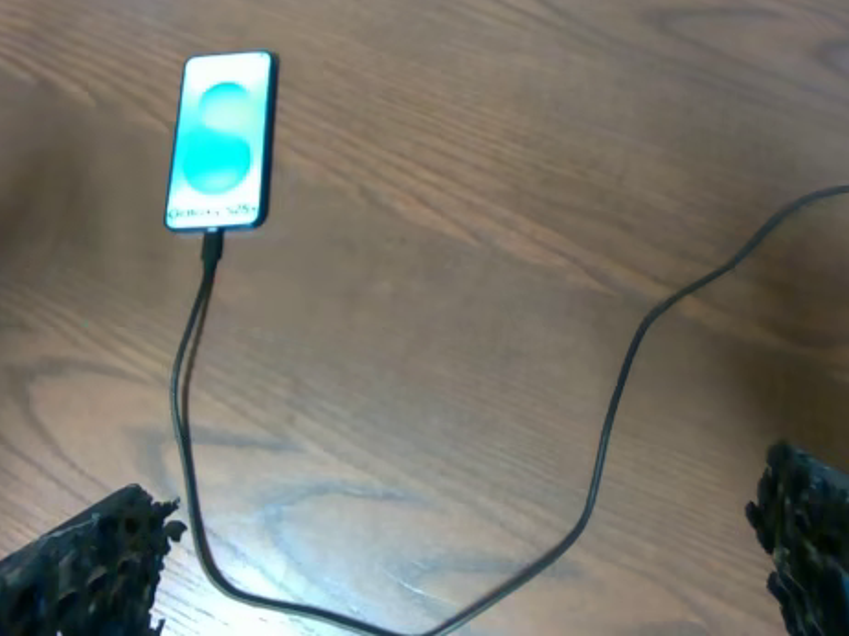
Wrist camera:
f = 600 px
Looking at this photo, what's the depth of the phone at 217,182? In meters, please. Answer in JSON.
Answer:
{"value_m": 0.450}
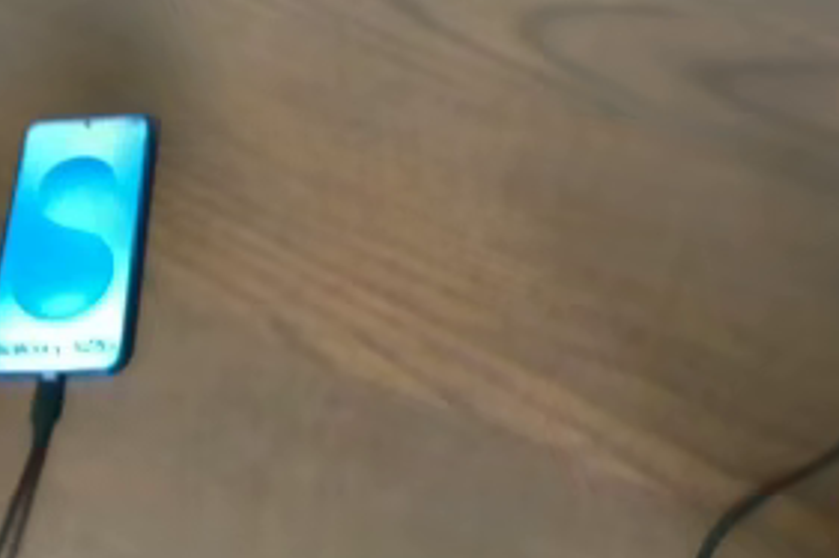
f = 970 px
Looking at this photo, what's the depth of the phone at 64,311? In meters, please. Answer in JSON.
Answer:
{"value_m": 0.495}
